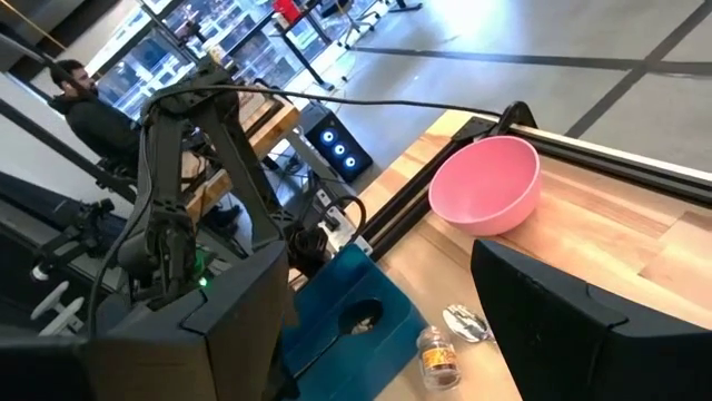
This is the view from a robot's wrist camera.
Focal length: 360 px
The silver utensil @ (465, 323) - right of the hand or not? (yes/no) Yes
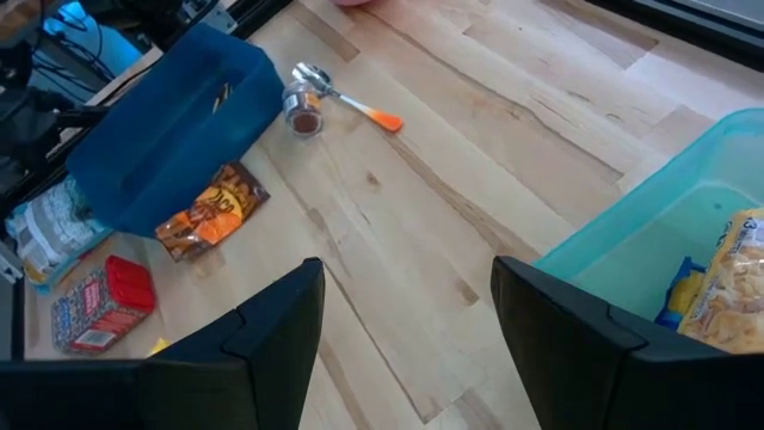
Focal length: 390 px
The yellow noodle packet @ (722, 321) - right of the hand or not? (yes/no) Yes
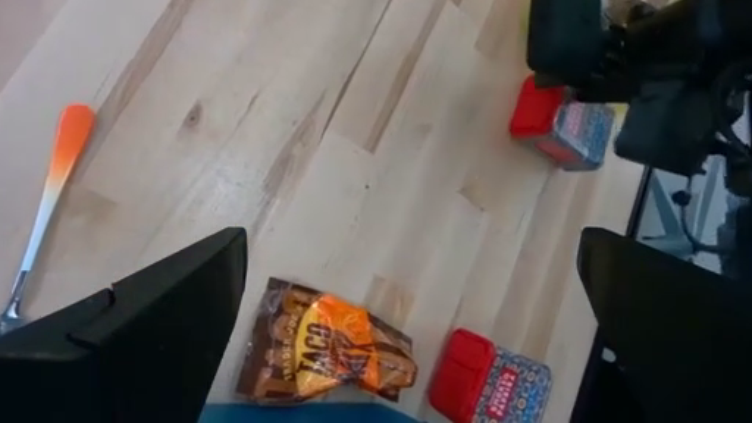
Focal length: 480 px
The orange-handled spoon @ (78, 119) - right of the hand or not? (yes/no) No
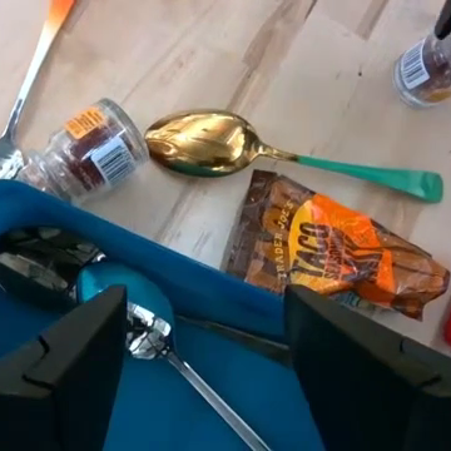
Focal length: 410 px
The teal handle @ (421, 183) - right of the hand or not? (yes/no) Yes
